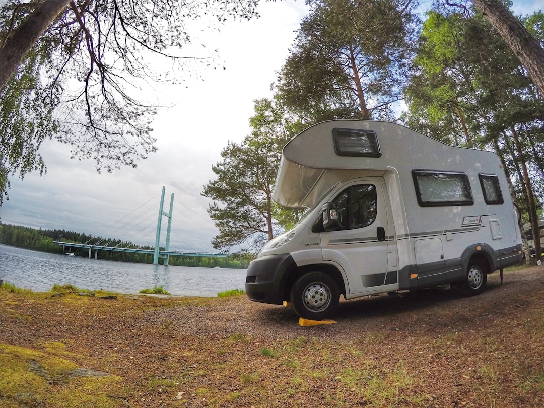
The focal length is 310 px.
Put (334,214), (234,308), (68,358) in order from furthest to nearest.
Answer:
(234,308)
(334,214)
(68,358)

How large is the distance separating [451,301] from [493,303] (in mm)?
750

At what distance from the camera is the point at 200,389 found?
2.79 meters

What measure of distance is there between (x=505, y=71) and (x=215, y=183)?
50.5ft

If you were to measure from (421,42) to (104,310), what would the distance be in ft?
44.5

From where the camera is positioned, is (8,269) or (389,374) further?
(8,269)

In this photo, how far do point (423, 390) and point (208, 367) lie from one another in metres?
2.13

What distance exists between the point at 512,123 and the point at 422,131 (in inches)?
130

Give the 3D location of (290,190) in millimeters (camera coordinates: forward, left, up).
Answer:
(6523, -402, 295)

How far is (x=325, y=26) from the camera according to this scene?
1219 cm

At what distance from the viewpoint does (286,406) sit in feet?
8.32

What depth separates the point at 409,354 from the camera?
11.5 feet

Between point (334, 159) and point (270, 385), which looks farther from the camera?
point (334, 159)

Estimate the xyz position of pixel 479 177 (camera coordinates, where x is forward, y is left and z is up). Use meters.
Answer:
(6.81, -4.62, 0.59)

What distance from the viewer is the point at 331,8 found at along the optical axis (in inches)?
362

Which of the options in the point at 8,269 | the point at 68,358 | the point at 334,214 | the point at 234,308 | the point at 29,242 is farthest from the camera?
the point at 29,242

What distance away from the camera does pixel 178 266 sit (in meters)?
46.8

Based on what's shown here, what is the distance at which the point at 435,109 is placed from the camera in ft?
49.6

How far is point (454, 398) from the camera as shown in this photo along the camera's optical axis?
2541 mm

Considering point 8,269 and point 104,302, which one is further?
point 8,269

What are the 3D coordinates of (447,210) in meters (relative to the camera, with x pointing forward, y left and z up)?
(6.11, -3.50, -0.13)

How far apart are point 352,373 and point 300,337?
133 cm

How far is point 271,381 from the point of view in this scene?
9.82ft
